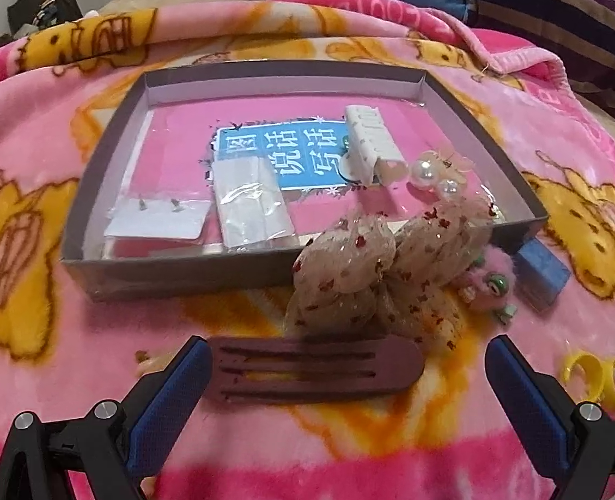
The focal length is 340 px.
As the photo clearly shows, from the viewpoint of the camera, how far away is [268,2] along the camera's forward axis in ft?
1.22

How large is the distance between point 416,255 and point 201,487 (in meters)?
0.14

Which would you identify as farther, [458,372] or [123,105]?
[123,105]

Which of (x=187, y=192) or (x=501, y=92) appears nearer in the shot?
(x=187, y=192)

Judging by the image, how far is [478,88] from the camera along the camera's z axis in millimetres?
377

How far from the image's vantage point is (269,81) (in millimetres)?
304

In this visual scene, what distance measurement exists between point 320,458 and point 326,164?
197mm

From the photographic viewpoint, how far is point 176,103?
0.29 meters

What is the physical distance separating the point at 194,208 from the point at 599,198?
1.341 feet

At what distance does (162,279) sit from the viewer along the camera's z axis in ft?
0.52

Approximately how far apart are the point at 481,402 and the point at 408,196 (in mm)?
152

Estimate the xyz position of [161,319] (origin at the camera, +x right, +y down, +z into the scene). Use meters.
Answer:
(-0.080, 0.037, 0.168)

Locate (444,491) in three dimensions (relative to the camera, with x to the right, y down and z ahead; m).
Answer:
(0.063, 0.120, 0.123)

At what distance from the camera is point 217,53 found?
382mm

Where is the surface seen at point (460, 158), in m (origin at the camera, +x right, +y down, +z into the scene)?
(0.113, -0.069, 0.226)

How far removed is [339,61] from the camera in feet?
0.99

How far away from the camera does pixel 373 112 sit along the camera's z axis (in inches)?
9.21

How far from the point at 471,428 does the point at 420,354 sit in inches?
2.23

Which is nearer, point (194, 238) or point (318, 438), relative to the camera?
point (318, 438)

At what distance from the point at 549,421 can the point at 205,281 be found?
0.515ft

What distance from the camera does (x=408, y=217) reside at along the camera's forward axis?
22.4cm

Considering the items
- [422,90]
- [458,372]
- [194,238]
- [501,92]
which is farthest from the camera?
[501,92]

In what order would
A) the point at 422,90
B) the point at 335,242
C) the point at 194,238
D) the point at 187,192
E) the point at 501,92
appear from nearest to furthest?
the point at 335,242 → the point at 194,238 → the point at 187,192 → the point at 422,90 → the point at 501,92
